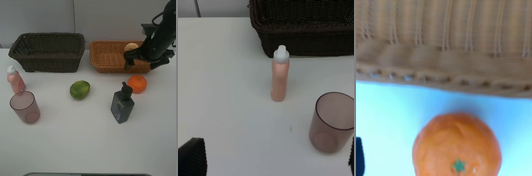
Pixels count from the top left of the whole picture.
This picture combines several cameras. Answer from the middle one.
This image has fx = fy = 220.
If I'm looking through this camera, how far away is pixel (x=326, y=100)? I'd say 369mm.
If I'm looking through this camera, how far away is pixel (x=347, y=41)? I'd say 512mm.
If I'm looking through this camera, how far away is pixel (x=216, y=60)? I'd say 548mm.
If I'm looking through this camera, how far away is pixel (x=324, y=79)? I'd say 514mm.
